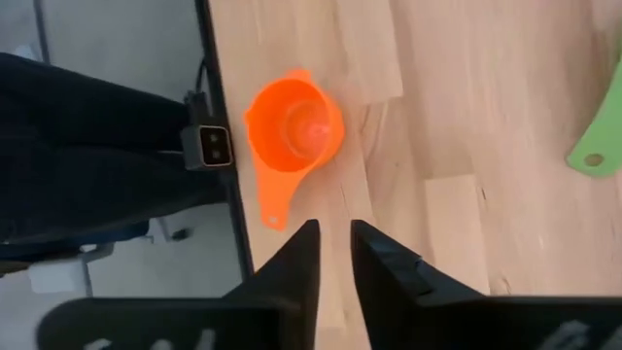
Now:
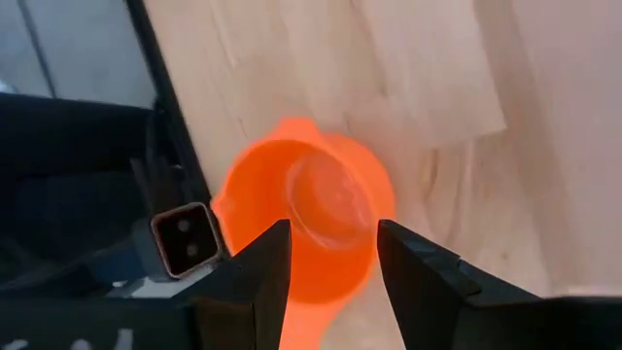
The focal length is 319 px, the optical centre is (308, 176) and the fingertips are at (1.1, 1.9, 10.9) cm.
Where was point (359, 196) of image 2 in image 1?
[325, 126]
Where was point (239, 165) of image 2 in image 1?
[263, 92]
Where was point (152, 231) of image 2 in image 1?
[195, 135]
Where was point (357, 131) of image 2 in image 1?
[330, 89]
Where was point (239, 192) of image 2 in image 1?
[261, 108]
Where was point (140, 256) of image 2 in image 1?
[184, 148]
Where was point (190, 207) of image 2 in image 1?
[218, 128]
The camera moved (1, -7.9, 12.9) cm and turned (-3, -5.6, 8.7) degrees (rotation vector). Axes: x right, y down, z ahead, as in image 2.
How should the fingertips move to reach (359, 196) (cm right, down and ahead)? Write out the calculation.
Same point in image 1: (325, 126)
Lens distortion: small
With the camera's turn undone = (325, 126) rotated by (3, 5.6, -8.7) degrees = (348, 104)
Shift in y = 104 - 196 = -92 px
Pixels from centre = 104 - 176 = -72 px
Depth = (focal length * move down - pixels from centre * move ahead) / shift = (319 * (-7.9) - (-72) * 12.9) / (-92) = (-2520.1 - (-928.8)) / (-92) = -1591.3 / (-92) = 17.3 cm
Right of the camera = (x - centre x) * depth / focal length = (359 - 308) * 17.3 / 319 = 2.8 cm
Down from the camera = (y - centre y) * depth / focal length = (196 - 176) * 17.3 / 319 = 1.1 cm
Offset = (right, down, depth) - fingertips = (2.8, 1.1, 17.3) - (1.1, 1.9, 10.9) = (1.7, -0.8, 6.4) cm
Would closing now pinch that exact spot? no
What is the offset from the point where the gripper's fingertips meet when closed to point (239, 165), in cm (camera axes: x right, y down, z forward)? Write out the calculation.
Same point in image 1: (263, 92)
Lens distortion: small
With the camera's turn undone = (263, 92) rotated by (3, 5.6, -8.7) degrees = (280, 80)
Shift in y = 80 - 165 = -85 px
Pixels from centre = 80 - 176 = -96 px
Depth = (focal length * move down - pixels from centre * move ahead) / shift = (319 * (-7.9) - (-96) * 12.9) / (-85) = (-2520.1 - (-1238.4)) / (-85) = -1281.7 / (-85) = 15.1 cm
Right of the camera = (x - centre x) * depth / focal length = (239 - 308) * 15.1 / 319 = -3.3 cm
Down from the camera = (y - centre y) * depth / focal length = (165 - 176) * 15.1 / 319 = -0.5 cm
Offset = (right, down, depth) - fingertips = (-3.3, -0.5, 15.1) - (1.1, 1.9, 10.9) = (-4.4, -2.4, 4.2) cm
Would closing now pinch that exact spot? no
